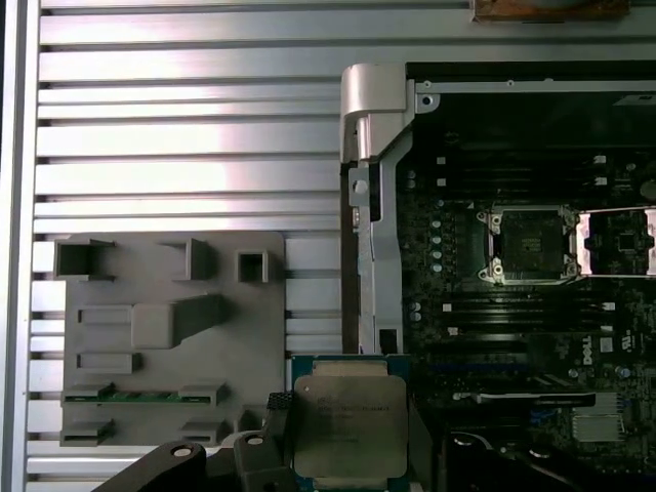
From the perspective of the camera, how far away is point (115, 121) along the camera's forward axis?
419 millimetres

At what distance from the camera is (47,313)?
0.409m

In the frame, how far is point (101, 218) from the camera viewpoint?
0.413 metres

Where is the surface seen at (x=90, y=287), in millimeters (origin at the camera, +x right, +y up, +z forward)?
(-234, -37, 402)

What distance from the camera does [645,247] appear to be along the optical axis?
1.246 ft

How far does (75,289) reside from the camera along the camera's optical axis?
0.403 metres

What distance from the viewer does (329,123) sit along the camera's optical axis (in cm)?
41.5

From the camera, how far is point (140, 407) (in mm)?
394

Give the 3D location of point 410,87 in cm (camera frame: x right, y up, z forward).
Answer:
(5.1, 9.7, 24.2)

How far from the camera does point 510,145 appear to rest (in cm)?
38.0

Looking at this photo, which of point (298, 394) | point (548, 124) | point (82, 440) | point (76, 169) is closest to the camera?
point (298, 394)

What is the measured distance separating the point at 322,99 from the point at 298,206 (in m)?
0.113

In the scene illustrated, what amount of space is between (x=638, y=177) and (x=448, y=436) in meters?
0.396

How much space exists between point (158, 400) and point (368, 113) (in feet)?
1.033

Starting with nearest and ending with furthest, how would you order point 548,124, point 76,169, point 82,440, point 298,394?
point 298,394
point 548,124
point 82,440
point 76,169

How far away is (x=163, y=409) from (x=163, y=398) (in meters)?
0.022

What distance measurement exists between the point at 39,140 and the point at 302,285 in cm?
31.3

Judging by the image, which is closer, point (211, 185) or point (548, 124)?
point (548, 124)

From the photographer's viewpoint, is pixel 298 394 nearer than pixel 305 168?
Yes

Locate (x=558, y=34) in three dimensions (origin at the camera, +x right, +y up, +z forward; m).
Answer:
(0.241, 0.224, 0.418)

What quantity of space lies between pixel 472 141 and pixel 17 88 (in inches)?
18.30

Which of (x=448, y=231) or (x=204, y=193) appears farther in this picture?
(x=204, y=193)

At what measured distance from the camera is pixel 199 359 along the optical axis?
397 millimetres
